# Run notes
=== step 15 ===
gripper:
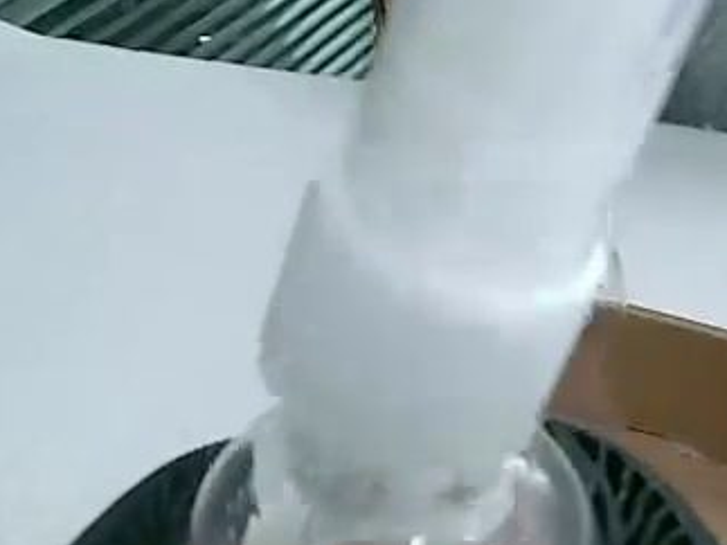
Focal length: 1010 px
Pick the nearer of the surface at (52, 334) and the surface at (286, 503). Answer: surface at (286, 503)
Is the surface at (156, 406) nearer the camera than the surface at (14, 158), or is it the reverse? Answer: surface at (156, 406)
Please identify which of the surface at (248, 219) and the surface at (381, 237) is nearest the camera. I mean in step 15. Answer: surface at (381, 237)
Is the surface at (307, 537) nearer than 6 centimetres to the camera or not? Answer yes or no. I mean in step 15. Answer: No
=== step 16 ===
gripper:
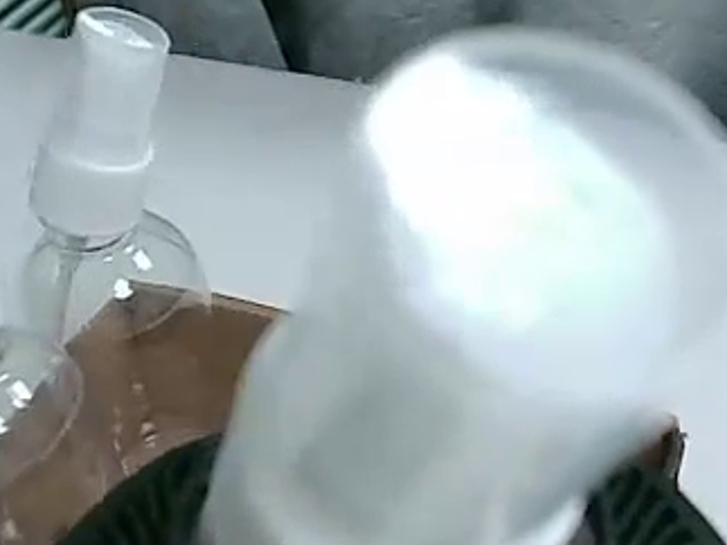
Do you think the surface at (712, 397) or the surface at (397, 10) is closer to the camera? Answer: surface at (712, 397)
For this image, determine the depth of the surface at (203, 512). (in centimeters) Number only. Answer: 11
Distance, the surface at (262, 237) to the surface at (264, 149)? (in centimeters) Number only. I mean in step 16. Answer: 6
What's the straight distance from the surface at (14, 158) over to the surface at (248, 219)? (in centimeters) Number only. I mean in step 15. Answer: 16
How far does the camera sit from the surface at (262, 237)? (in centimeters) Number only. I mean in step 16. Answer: 39
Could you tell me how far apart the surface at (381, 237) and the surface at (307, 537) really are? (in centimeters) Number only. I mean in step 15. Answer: 3
